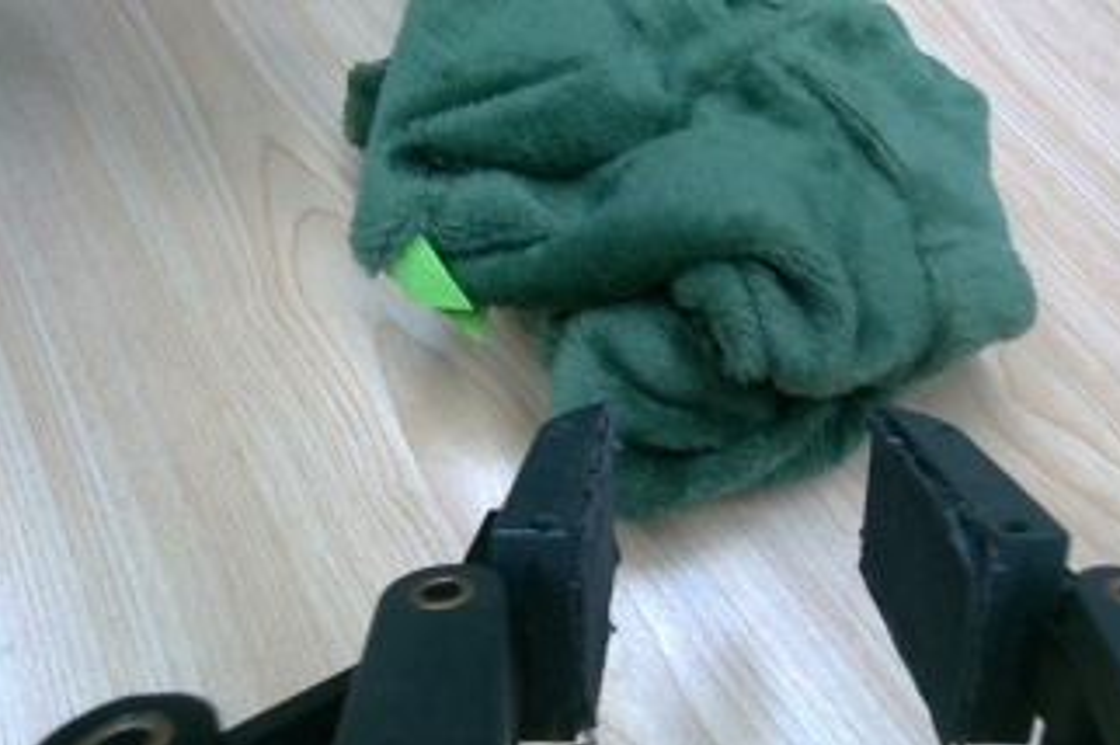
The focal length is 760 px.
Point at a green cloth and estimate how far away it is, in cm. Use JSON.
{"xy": [686, 172], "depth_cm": 13.5}
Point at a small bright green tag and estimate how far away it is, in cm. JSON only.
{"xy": [419, 269], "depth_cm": 14.5}
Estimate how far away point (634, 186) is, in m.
0.139
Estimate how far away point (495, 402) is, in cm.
17.6
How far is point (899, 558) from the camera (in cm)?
9.1
